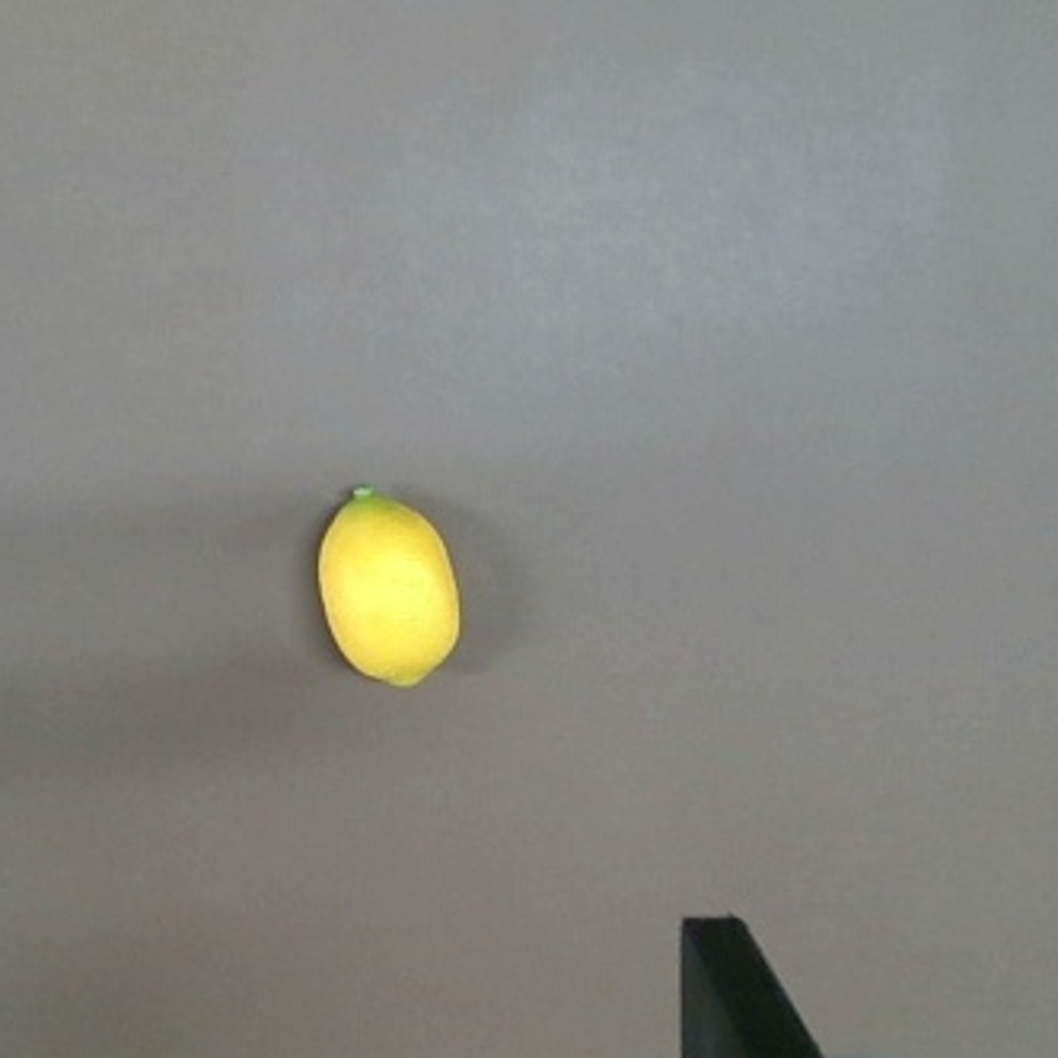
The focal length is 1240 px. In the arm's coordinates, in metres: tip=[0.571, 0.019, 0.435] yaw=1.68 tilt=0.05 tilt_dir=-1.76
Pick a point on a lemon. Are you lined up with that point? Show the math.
Lemon: at (384, 565)
Where the gripper would land: (412, 529)
Gap right in the image ≈ -0.013 m
Gap up in the image ≈ -0.015 m
Image right, in the arm's axes = (cos(yaw), sin(yaw)) = (cos(1.68), sin(1.68)) = (-0.109, 0.994)
Image up, in the arm's axes = (-sin(yaw), cos(yaw)) = (-0.994, -0.109)
Move = gap right × image right + gap up × image up = -0.013 × (-0.109, 0.994) + (-0.015) × (-0.994, -0.109) = (0.016, -0.011) m
Target = tip + move = (0.571, 0.019) + (0.016, -0.011) = (0.587, 0.008) m
Length of the move = √(0.016² + (-0.011)²) = 0.019 m
Lined up (within 0.02 m)? 0.019 < 0.02, so yes
